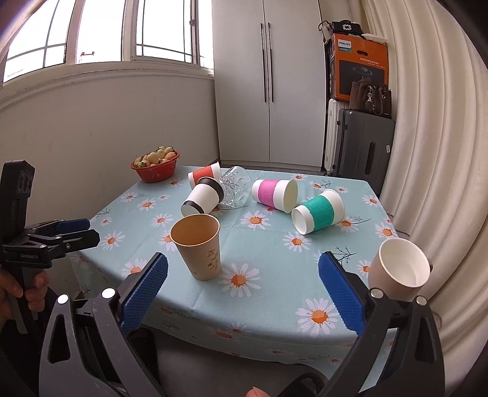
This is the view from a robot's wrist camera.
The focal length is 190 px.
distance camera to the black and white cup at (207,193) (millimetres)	402
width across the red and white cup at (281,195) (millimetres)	62
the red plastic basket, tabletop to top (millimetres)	64
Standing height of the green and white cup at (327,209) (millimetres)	69
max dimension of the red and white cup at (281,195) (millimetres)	106
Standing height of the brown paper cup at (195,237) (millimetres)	87
